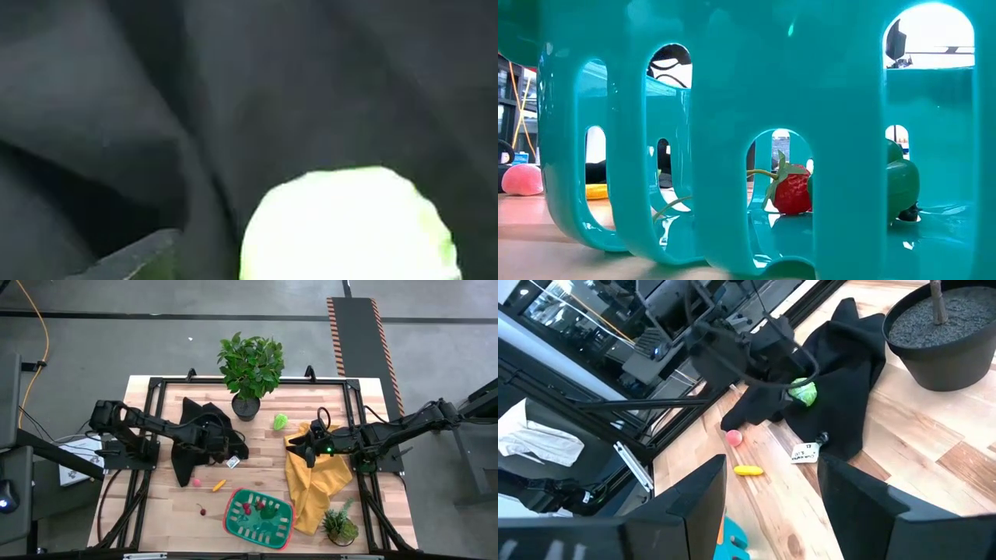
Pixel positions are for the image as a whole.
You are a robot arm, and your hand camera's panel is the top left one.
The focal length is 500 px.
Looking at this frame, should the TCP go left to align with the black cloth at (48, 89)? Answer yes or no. Yes.
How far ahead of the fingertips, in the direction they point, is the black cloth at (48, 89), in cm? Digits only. 1.6
